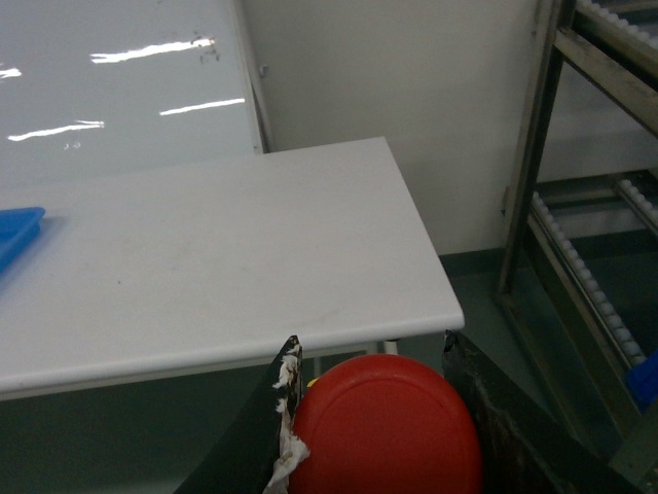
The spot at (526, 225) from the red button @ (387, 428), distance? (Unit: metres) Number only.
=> 1.238
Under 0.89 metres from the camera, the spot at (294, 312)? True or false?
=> True.
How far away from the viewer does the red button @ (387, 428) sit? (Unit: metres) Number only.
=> 0.076
